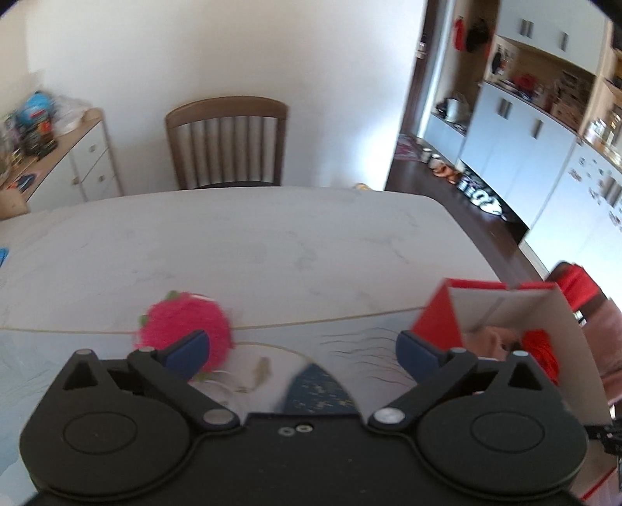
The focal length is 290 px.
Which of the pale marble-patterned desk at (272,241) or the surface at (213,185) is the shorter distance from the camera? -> The pale marble-patterned desk at (272,241)
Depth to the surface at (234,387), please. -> Approx. 27.7 cm
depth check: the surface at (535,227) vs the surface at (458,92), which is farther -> The surface at (458,92)
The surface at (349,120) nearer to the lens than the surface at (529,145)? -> Yes
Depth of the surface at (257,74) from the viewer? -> Approx. 88.9 cm
